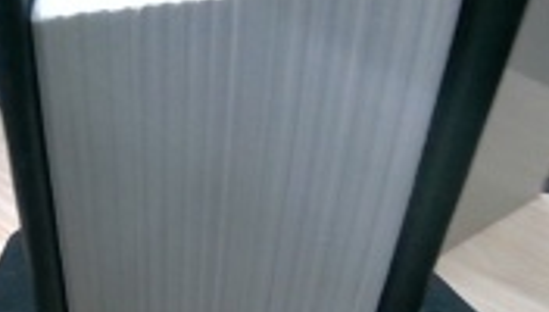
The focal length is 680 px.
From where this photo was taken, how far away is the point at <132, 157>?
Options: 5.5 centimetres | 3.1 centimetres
5.5 centimetres
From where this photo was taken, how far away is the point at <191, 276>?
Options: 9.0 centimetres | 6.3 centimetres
6.3 centimetres
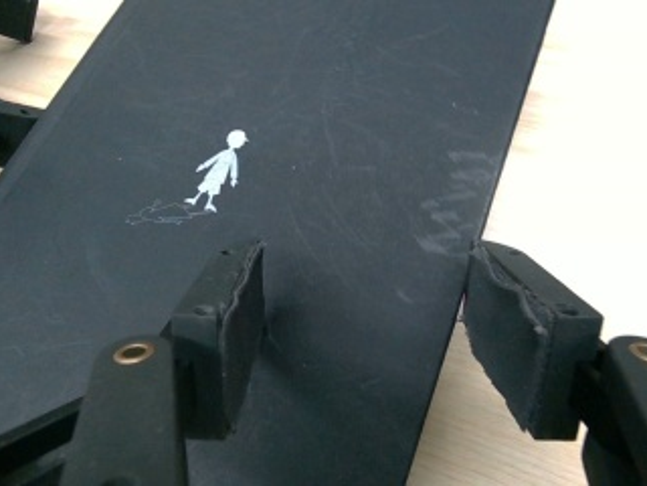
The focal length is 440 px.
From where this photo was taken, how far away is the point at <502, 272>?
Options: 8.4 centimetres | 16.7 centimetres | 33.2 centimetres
8.4 centimetres
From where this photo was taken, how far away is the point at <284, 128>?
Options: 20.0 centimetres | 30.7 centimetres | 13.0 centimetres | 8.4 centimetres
13.0 centimetres
